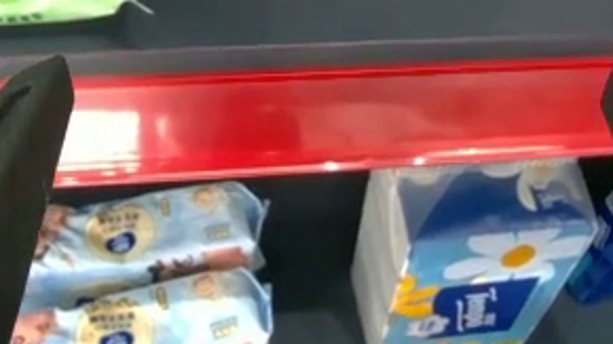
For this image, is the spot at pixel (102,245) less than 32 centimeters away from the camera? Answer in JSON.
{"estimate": false}
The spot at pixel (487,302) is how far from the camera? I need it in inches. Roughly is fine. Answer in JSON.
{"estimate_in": 22}
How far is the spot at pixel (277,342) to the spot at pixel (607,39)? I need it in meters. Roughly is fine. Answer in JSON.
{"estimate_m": 0.45}
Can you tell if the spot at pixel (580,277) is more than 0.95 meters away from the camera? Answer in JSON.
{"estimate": false}
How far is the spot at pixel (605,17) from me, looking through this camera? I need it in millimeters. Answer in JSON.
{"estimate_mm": 277}
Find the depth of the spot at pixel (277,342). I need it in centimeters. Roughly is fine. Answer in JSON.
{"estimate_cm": 64}
